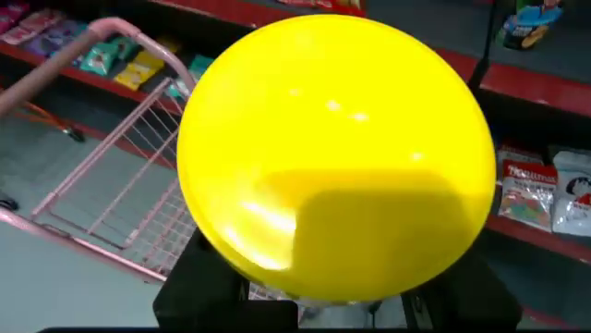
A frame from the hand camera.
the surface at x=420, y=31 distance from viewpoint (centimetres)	47.6
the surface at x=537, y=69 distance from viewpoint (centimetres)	44.3
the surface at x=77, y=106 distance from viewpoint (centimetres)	147.9
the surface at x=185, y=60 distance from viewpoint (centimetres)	102.0
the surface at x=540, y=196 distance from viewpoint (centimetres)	75.2
